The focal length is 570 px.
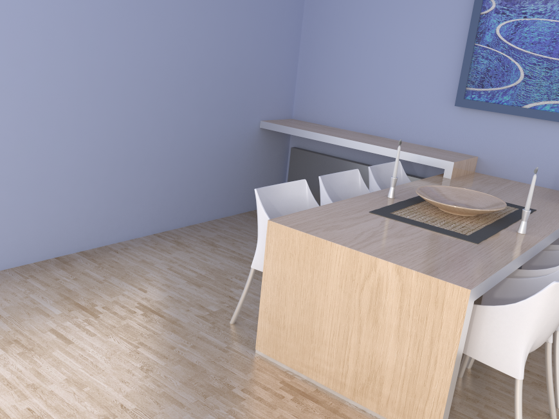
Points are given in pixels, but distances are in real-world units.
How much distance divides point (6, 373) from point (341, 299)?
1535 mm

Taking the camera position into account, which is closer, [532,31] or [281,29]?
[532,31]

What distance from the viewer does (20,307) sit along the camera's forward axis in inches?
123

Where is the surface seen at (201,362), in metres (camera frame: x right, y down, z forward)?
(-0.38, 0.75, 2.77)

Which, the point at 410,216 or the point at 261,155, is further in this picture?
the point at 261,155

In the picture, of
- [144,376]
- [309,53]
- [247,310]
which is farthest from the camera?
[309,53]

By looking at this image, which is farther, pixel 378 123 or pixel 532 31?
pixel 378 123

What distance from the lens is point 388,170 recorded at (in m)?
4.12

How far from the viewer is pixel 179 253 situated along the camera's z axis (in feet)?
13.5

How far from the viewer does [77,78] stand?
364 centimetres

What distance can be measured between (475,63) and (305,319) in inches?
102

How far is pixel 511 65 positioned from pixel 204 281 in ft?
8.63

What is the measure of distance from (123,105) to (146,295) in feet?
4.52

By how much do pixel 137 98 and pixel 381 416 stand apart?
107 inches

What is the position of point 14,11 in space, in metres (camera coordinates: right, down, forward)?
(-1.49, -1.11, 3.24)

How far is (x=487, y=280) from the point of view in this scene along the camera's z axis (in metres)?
2.26

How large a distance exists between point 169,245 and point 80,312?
120 cm

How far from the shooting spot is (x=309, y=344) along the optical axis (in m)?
2.67

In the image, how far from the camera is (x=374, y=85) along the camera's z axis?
4.85 metres

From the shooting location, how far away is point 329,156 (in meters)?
5.17

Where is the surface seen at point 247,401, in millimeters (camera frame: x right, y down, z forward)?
(-140, 853, 2507)

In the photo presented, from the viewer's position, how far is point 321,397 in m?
2.59

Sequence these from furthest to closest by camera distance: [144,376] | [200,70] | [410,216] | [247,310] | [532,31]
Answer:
[200,70]
[532,31]
[247,310]
[410,216]
[144,376]
